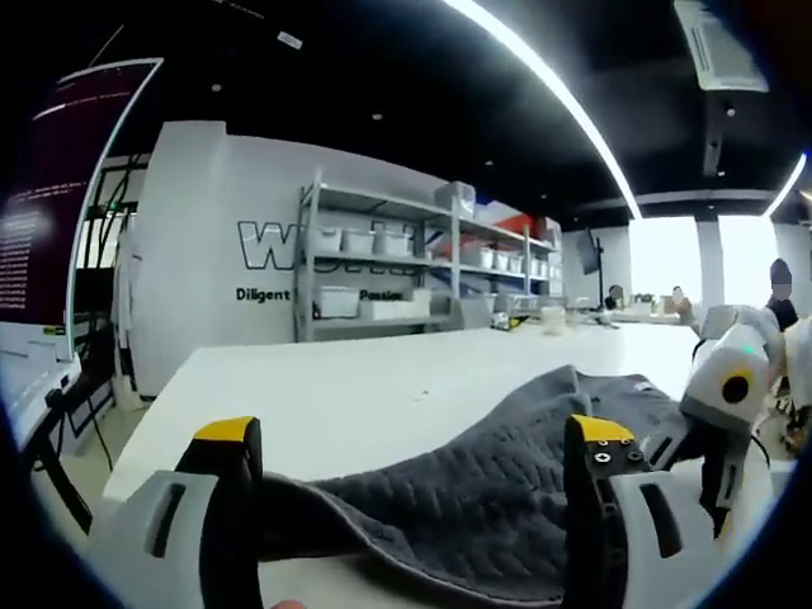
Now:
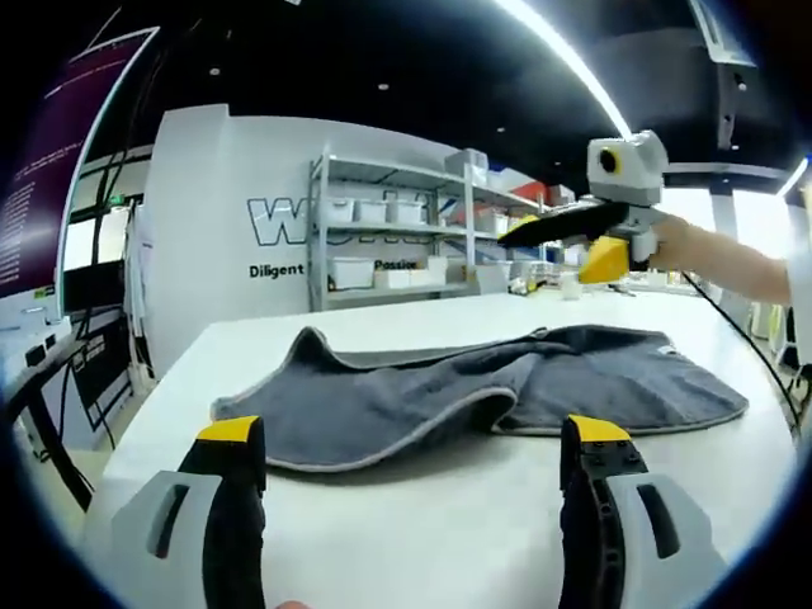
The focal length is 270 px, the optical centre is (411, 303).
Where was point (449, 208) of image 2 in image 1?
[436, 240]
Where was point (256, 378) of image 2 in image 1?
[246, 408]
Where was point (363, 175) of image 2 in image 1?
[352, 205]
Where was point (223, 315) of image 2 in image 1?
[209, 336]
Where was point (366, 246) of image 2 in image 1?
[352, 276]
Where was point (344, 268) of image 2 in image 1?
[330, 296]
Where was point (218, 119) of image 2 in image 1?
[215, 137]
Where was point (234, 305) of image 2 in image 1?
[219, 326]
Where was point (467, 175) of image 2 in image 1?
[454, 208]
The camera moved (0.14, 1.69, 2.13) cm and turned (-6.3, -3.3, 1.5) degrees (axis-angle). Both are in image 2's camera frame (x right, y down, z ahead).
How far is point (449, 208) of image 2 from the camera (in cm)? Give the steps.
Same point in image 1: (436, 240)
Lens distortion: small
With the camera's turn undone = (436, 240) rotated by (6.3, 3.3, -1.5) degrees = (451, 206)
Shift in x = 451 - 449 = 2 px, too small to triangulate
Depth ≈ 325.2 cm
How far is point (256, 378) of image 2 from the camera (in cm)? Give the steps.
Same point in image 1: (246, 408)
Lens distortion: too large to triangulate
Depth ≈ 33.7 cm
